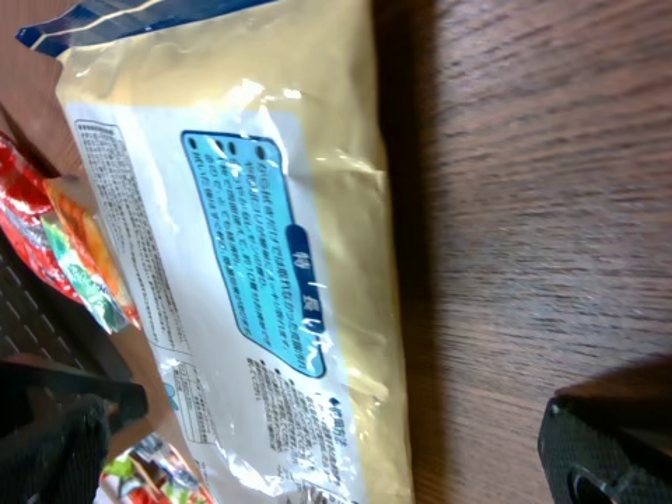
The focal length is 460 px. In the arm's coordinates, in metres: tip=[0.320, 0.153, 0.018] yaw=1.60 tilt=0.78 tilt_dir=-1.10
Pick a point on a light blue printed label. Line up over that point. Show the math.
Light blue printed label: pixel (261, 242)
Spot straight below the gripper: (373, 367)
Offset right in the image: about -0.029 m
Offset up in the image: about 0.025 m
Image right, in the arm's axes = (cos(yaw), sin(yaw)) = (cos(1.60), sin(1.60)) = (-0.029, 1.000)
Image up, in the arm's axes = (-sin(yaw), cos(yaw)) = (-1.000, -0.029)
Move = offset right * image right + offset up * image up = -0.029 * (-0.029, 1.000) + 0.025 * (-1.000, -0.029) = (-0.024, -0.030) m
Goal = tip + move = (0.320, 0.153) + (-0.024, -0.030) = (0.296, 0.123) m
Distance to move = sqrt((-0.024)^2 + (-0.030)^2) = 0.038 m
Lined up to begin with (within 0.02 m)? 0.038 >= 0.02, so no
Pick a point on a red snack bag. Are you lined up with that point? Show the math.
Red snack bag: pixel (11, 181)
Spot straight below the gripper: (373, 367)
Offset right in the image: about -0.294 m
Offset up in the image: about -0.076 m (measured in the arm's xy plane; from this camera angle, the point appears above the landing spot)
Image right, in the arm's axes = (cos(yaw), sin(yaw)) = (cos(1.60), sin(1.60)) = (-0.029, 1.000)
Image up, in the arm's axes = (-sin(yaw), cos(yaw)) = (-1.000, -0.029)
Move = offset right * image right + offset up * image up = -0.294 * (-0.029, 1.000) + (-0.076) * (-1.000, -0.029) = (0.085, -0.292) m
Goal = tip + move = (0.320, 0.153) + (0.085, -0.292) = (0.405, -0.139) m
Distance to move = sqrt(0.085^2 + (-0.292)^2) = 0.304 m
Lined up (within 0.02 m)? 0.304 >= 0.02, so no
